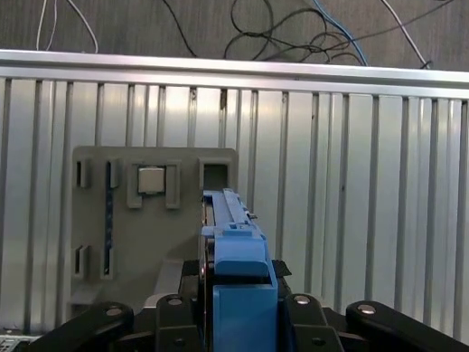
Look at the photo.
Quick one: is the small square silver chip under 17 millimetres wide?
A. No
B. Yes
A
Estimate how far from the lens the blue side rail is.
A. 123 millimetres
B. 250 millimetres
A
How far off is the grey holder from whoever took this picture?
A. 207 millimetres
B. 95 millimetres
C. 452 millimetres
C
